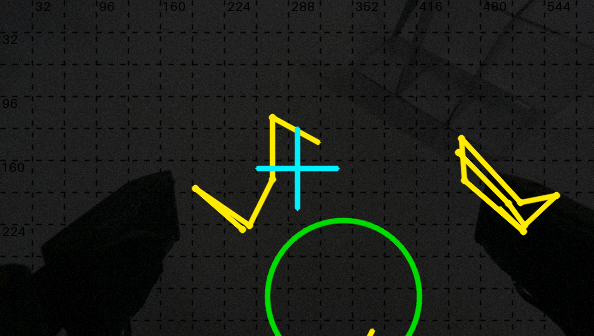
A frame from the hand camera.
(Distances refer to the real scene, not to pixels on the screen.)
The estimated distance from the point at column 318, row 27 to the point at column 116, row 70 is 18.1 cm.
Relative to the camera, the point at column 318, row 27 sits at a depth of 27.3 cm.
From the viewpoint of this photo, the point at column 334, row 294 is 16.8 cm away.
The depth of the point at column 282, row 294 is 17.0 cm.
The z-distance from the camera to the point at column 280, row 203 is 19.5 cm.
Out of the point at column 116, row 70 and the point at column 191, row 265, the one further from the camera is the point at column 116, row 70.
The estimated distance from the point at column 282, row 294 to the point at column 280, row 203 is 5.4 cm.
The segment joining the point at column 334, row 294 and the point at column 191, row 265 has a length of 8.5 cm.
